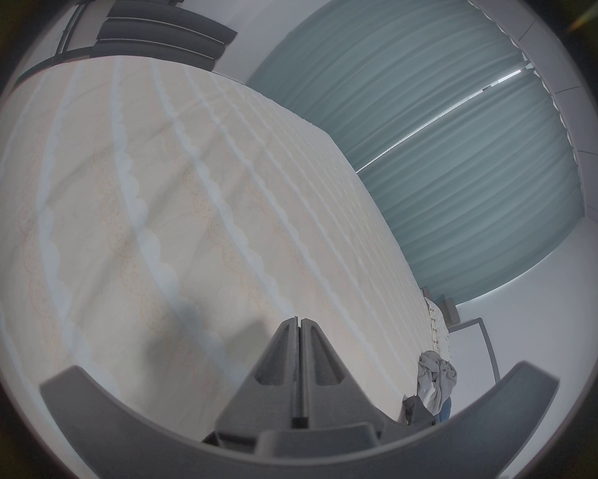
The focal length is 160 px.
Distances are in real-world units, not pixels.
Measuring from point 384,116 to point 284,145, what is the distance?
1084mm

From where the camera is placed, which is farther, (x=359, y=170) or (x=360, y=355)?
(x=359, y=170)

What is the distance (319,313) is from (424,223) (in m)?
1.259

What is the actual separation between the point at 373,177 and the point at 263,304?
1255mm

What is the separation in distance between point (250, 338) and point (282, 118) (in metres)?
0.574

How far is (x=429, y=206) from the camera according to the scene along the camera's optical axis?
95.9 cm

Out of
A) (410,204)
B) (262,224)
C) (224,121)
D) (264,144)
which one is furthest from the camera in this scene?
(410,204)

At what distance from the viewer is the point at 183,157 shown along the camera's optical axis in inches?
5.56

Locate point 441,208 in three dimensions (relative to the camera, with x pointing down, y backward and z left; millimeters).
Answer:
(-220, -912, -1034)

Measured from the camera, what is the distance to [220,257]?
0.439 feet

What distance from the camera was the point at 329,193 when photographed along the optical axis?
40.6 centimetres

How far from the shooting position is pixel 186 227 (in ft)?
0.396

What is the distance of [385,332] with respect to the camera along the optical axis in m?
0.302

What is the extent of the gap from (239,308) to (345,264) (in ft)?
0.711

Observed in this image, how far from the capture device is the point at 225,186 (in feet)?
0.558

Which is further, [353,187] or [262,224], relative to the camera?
[353,187]

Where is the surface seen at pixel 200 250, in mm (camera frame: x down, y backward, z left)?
(9, -122, 82)

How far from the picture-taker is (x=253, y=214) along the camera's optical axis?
184mm

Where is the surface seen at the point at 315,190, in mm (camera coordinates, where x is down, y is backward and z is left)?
(-107, -346, -39)

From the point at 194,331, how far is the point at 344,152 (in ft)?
4.515

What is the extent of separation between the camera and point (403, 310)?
1.533ft

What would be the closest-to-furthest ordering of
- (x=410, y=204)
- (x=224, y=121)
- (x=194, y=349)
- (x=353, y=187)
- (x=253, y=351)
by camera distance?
1. (x=194, y=349)
2. (x=253, y=351)
3. (x=224, y=121)
4. (x=353, y=187)
5. (x=410, y=204)
